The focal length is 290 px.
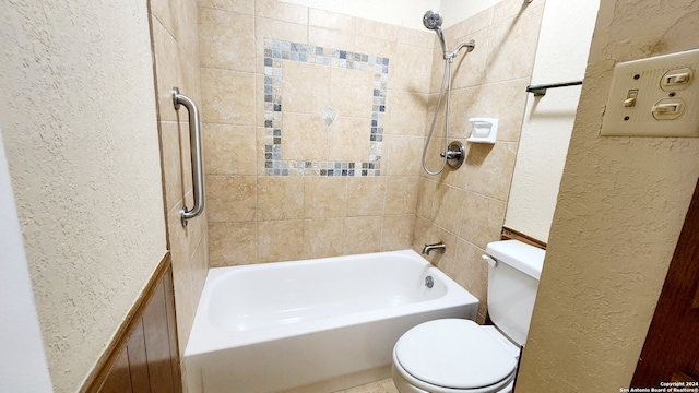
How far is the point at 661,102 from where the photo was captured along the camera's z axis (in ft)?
1.24

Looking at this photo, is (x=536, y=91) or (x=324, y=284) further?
(x=324, y=284)

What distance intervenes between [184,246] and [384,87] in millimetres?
1441

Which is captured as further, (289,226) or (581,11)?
(289,226)

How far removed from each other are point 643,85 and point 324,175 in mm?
1538

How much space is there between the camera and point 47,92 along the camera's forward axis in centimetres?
37

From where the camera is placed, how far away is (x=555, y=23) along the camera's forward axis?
1.14 meters

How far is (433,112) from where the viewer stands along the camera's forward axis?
6.23ft

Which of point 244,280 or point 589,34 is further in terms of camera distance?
point 244,280

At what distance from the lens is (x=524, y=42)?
4.13 ft

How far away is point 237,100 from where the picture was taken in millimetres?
1585

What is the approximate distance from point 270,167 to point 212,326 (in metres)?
0.89

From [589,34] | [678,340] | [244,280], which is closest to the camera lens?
[678,340]

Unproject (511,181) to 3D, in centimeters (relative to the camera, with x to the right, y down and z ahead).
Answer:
(76, -7, 134)

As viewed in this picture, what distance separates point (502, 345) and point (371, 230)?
1.04 metres

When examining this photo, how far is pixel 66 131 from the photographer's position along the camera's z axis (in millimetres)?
405

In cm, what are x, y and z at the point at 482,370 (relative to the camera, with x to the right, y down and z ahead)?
(49, 64, 105)

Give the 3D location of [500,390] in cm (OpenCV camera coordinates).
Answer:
(54, 69, 102)

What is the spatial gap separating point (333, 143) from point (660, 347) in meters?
1.61

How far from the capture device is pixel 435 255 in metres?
1.91

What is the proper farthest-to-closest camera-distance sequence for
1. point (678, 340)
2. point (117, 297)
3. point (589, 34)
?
1. point (589, 34)
2. point (117, 297)
3. point (678, 340)

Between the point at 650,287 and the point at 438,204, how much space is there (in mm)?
1469

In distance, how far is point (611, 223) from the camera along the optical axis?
1.42 ft
